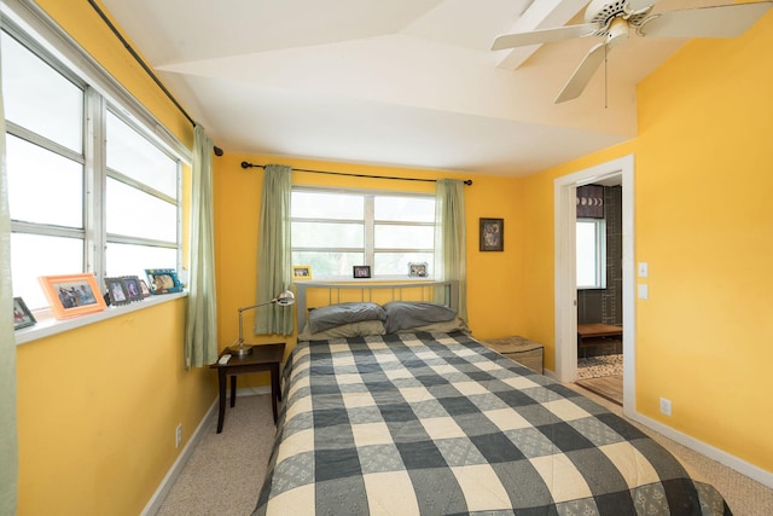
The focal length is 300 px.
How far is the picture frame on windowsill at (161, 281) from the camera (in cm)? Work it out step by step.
Edge pixels: (147, 282), (181, 283)
True size ≈ 22.2 cm
Size in the image = sqrt((181 - 147)^2 + (283 - 282)^2) = 34 px
Distance from the camera = focal length * true size / size in the image = 300 * 22.2 / 34 = 195.9 cm
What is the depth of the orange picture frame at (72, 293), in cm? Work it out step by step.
Edge pixels: (38, 278), (106, 307)
True size ≈ 29.2 cm
Size in the image = sqrt((106 - 38)^2 + (307 - 278)^2) = 74 px
Distance from the camera = focal length * true size / size in the image = 300 * 29.2 / 74 = 118.4 cm
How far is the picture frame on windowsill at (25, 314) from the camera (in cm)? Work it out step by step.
Edge pixels: (19, 296), (19, 329)
True size ≈ 10.7 cm
Size in the image = 329 - 296 = 33 px
Distance from the camera = focal length * true size / size in the image = 300 * 10.7 / 33 = 97.3 cm
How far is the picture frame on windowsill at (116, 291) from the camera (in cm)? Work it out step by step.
Edge pixels: (116, 277), (116, 305)
True size ≈ 13.7 cm
Size in the image = 305 - 277 = 28 px
Distance from the camera = focal length * true size / size in the image = 300 * 13.7 / 28 = 146.8 cm
